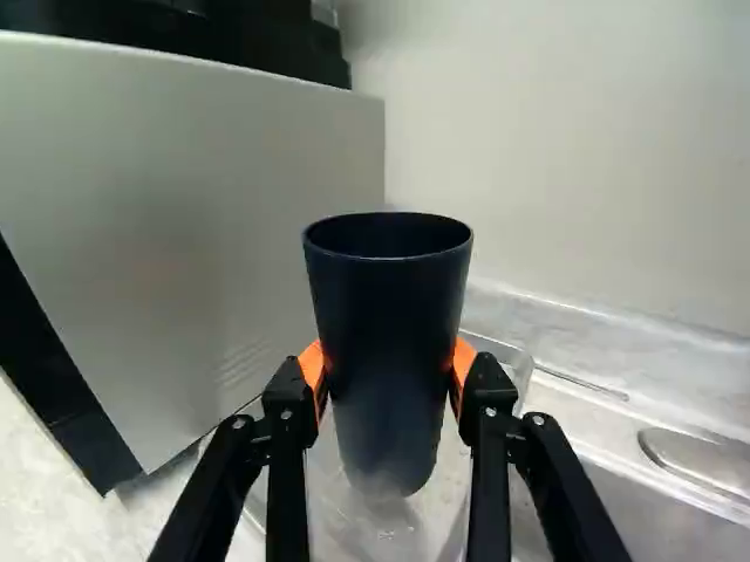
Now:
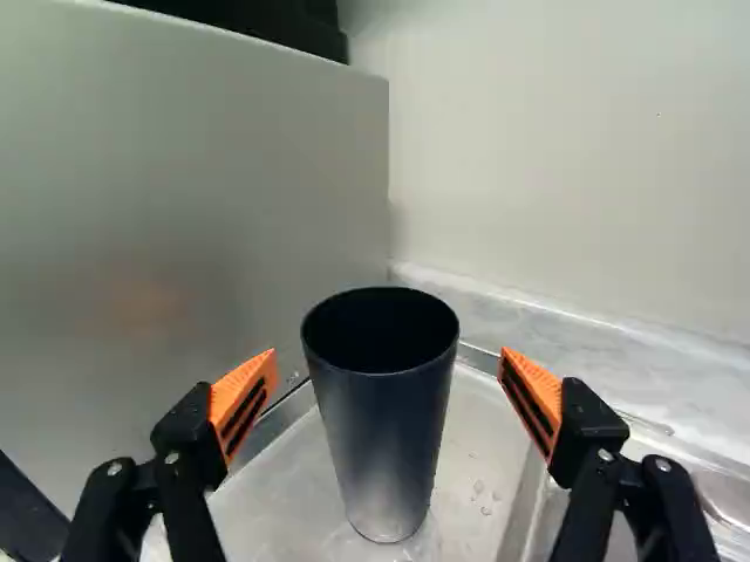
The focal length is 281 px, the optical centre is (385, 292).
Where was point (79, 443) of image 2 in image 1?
[148, 388]
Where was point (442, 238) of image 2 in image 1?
hidden
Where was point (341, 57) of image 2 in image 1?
[342, 83]
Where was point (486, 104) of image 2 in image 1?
[470, 119]
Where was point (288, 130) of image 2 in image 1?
[305, 146]
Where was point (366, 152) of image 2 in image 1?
[367, 161]
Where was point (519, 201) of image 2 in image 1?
[500, 202]
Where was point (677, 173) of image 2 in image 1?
[628, 178]
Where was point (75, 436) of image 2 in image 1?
[146, 382]
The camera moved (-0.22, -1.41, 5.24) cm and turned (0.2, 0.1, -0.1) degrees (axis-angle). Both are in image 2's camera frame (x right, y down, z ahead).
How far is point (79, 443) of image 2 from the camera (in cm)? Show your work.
Match in image 1: (148, 388)
Lens distortion: too large to triangulate
Depth ~ 15.5 cm
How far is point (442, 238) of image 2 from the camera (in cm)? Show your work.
Match in image 1: hidden, so can't triangulate
Depth ~ 39.8 cm
